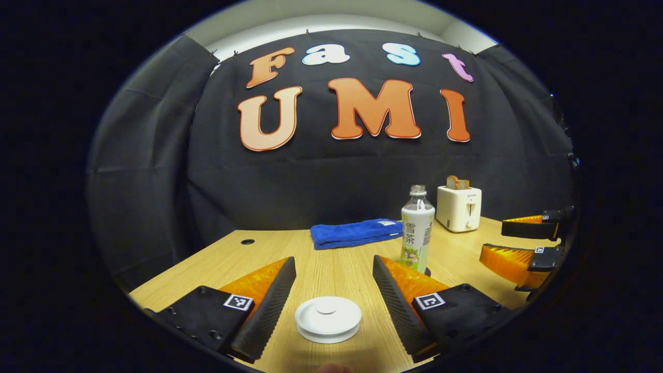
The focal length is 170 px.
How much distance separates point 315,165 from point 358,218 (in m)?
0.31

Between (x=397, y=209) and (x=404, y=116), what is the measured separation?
0.45 m

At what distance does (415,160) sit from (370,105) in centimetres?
31.5

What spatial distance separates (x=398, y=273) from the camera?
4.27 inches

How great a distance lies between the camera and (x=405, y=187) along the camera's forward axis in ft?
2.10

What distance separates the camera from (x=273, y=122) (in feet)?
2.08

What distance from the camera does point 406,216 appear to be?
254 millimetres

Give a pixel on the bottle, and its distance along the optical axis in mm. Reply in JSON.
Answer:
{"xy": [417, 230], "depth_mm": 244}

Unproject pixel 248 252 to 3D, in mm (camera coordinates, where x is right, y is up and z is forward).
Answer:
(-283, -246, 477)

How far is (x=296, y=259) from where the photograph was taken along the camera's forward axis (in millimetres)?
437

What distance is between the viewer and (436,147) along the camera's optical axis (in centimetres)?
59.3

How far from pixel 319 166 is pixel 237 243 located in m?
0.48

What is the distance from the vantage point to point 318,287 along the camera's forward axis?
30.0 centimetres

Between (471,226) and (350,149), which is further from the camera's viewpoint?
(350,149)

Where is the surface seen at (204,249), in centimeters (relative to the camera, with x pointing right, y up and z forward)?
(-47.6, -25.9, 44.5)

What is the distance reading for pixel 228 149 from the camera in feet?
2.11

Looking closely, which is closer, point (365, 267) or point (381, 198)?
point (365, 267)

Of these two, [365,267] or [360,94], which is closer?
[365,267]
